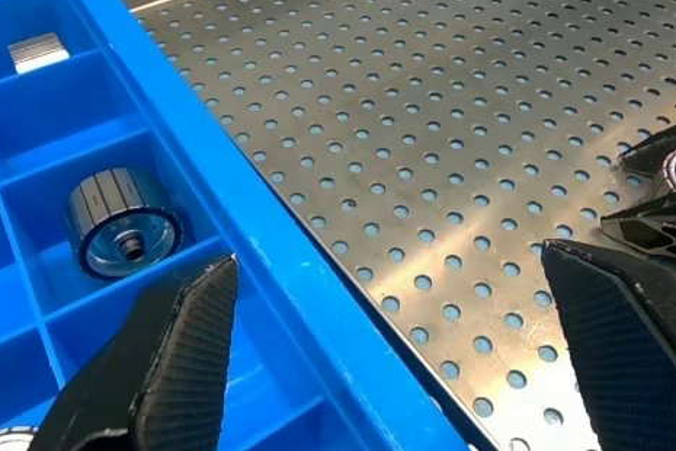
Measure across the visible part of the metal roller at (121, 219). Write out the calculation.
Actual size ≈ 3.2 cm
Edge pixels: (72, 243), (169, 197)
Size in the image = √((169 − 72)² + (243 − 197)²) = 107 px
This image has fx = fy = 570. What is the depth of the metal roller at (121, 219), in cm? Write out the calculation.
Depth = focal length × actual size ÷ size in the image = 570 × 3.2 ÷ 107 = 17.0 cm
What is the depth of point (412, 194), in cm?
23.7
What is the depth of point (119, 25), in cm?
20.1
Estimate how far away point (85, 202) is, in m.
0.17
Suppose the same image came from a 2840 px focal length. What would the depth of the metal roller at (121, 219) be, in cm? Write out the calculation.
Depth = focal length × actual size ÷ size in the image = 2840 × 3.2 ÷ 107 = 84.9 cm
